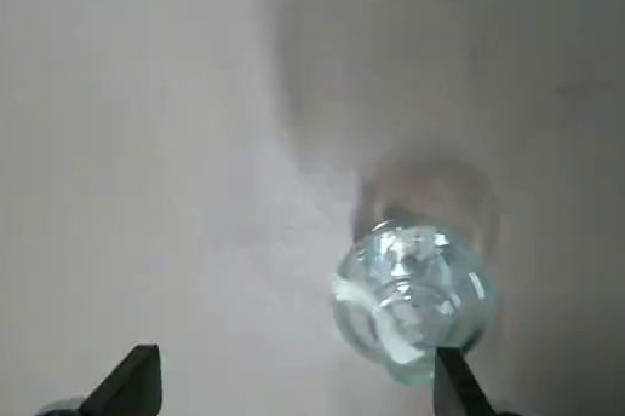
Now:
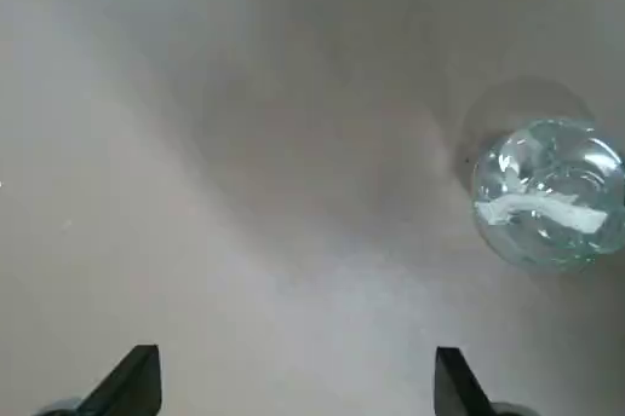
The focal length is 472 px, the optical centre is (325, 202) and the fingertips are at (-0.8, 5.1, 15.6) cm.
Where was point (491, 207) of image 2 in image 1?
[340, 285]
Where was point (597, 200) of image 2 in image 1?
[435, 332]
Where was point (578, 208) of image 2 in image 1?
[399, 336]
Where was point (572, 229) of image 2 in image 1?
[387, 351]
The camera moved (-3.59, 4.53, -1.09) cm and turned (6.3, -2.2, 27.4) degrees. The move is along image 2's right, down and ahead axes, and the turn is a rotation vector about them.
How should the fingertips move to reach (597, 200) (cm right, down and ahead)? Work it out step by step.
Match in image 1: (435, 332)
Lens distortion: small
Without the rotation = (435, 332) rotated by (-6.3, 2.2, -27.4) degrees = (520, 316)
Parallax in y = 316 - 200 = 116 px
Pixels from centre = 316 - 202 = 114 px
Depth = (focal length · move down - pixels from centre · move ahead) / parallax = (472 · 4.53 - 114 · (-1.09)) / 116 = (2138.16 - (-124.26)) / 116 = 2262.42 / 116 = 19.5 cm
Right of the camera ≈ 11.4 cm
Down from the camera ≈ -0.1 cm
Offset = (right, down, depth) - fingertips = (11.4, -0.1, 19.5) - (-0.8, 5.1, 15.6) = (12.2, -5.2, 3.9) cm
Between the fingers? no
